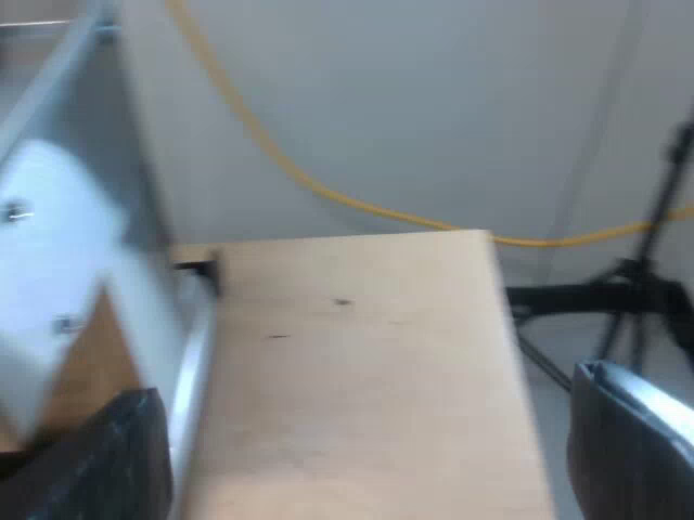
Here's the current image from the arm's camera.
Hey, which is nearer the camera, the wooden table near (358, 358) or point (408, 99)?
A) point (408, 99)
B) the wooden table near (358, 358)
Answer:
B)
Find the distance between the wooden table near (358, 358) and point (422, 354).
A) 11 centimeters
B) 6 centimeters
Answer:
B)
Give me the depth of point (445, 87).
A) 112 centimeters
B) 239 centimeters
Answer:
A)
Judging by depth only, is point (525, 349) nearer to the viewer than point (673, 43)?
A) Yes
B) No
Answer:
B)
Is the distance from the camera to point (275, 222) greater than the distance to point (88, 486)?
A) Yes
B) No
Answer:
A)
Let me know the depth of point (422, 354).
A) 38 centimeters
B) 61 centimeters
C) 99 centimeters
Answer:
B)
